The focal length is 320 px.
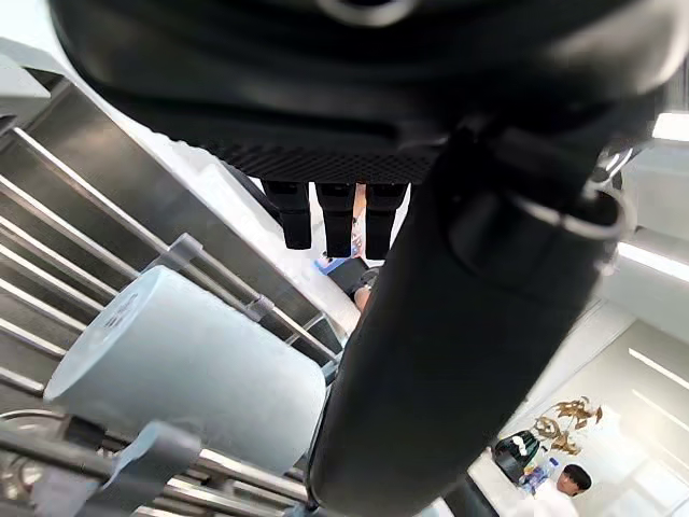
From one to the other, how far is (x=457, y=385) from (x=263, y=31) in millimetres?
59

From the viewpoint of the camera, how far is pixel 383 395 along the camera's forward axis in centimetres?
6.5

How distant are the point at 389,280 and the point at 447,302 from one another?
0.040ft

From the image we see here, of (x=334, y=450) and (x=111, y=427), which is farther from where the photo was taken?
(x=111, y=427)

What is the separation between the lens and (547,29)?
0.117ft

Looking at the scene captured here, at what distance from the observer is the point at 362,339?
68 millimetres

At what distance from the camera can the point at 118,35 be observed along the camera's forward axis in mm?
39

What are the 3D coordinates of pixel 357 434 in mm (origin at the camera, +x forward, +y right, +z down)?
(72, 0, 36)

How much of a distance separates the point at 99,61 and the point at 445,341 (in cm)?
6.4

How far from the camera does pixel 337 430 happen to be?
0.076 meters

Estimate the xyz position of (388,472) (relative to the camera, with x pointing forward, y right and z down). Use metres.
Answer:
(0.074, 0.007, 0.045)

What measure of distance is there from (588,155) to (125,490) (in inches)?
6.35

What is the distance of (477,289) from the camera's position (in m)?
0.049

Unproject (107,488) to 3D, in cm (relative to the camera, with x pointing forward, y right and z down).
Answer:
(10.8, -8.6, 7.3)

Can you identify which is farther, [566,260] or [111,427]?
[111,427]

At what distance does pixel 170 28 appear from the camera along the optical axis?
0.037m

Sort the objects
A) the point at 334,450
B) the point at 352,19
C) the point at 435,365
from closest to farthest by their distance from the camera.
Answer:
the point at 352,19
the point at 435,365
the point at 334,450

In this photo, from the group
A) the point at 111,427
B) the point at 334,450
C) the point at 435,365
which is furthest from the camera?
the point at 111,427

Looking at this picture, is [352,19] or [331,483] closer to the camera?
[352,19]

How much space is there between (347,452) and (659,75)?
8.5cm

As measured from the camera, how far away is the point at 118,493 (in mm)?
111

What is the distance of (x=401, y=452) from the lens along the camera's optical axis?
7.0 cm
